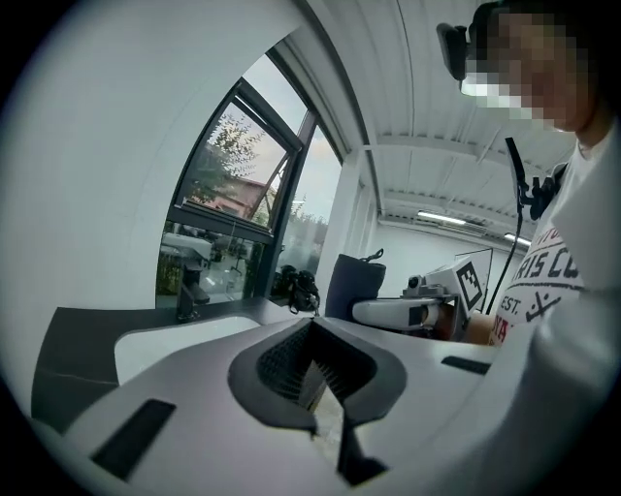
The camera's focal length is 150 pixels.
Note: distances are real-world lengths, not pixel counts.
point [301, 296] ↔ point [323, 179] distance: 148.7 centimeters
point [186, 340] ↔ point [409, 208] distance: 444.6 centimeters
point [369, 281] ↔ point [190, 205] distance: 82.8 centimeters
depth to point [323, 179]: 183.2 centimeters
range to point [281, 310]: 67.1 centimeters
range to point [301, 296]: 150.4 centimeters
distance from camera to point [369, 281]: 14.6 centimeters
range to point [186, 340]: 28.3 centimeters
